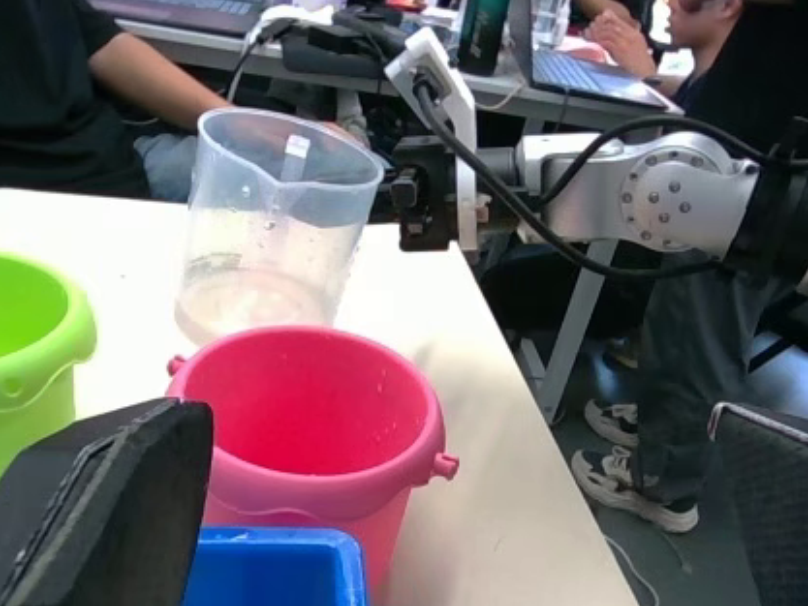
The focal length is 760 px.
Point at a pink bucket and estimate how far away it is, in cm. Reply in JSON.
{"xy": [330, 423], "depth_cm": 35.6}
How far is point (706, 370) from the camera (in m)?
1.206
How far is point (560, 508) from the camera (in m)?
0.402
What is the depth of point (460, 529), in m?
0.382
